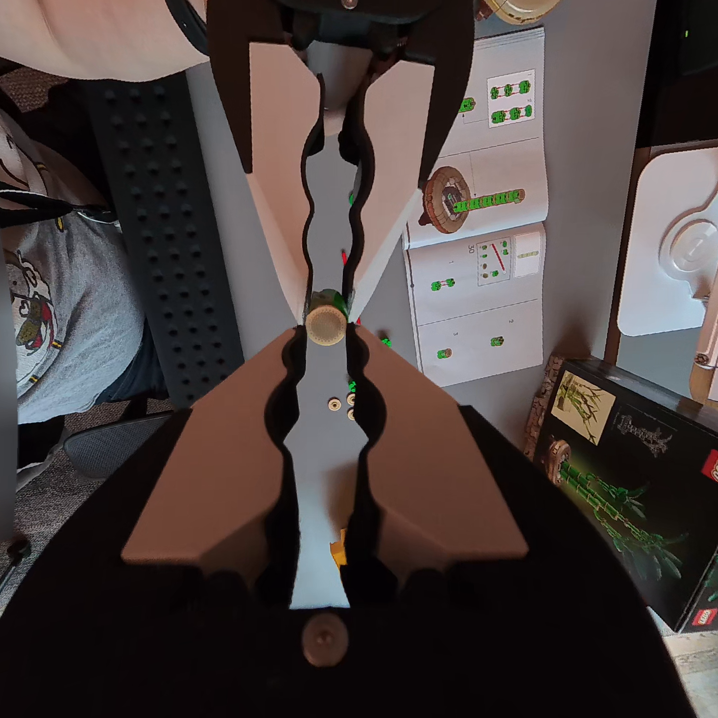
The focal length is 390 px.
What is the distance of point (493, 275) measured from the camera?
516 mm

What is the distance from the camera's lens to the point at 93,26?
271mm

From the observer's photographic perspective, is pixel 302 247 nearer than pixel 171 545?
No

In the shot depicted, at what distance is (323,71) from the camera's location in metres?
0.160

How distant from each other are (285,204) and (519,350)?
0.484 m

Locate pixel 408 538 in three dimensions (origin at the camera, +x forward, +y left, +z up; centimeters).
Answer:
(6.7, -0.8, -3.1)

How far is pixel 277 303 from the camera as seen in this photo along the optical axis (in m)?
0.484

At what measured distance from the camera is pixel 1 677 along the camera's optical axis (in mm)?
46

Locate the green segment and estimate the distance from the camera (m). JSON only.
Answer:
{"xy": [332, 299], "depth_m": 0.156}

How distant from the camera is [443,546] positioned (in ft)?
0.215

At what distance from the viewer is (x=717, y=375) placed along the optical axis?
0.442 m

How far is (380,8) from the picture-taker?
5.28 inches

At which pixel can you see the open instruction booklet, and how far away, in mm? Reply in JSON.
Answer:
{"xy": [482, 210], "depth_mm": 478}

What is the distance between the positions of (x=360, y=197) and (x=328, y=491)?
20.04 inches

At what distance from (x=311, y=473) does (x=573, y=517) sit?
535 mm

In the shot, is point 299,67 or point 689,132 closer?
point 299,67

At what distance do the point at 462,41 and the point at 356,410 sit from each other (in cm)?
13.6

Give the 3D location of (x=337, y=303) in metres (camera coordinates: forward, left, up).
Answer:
(0.156, 0.009, 0.022)

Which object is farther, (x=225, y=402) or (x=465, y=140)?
(x=465, y=140)
